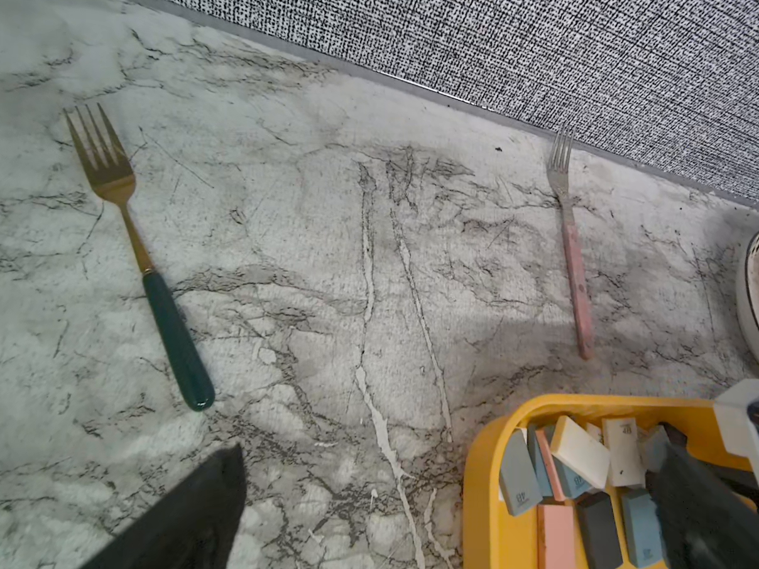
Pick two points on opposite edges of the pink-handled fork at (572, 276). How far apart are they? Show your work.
Actual span ~ 20.7 cm
Edge pixels: (556, 134), (582, 357)
Apparent span = sqrt((582 - 556)**2 + (357 - 134)**2) = 225 px
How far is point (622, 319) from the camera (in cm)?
38.9
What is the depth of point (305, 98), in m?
0.345
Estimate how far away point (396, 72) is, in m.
0.409
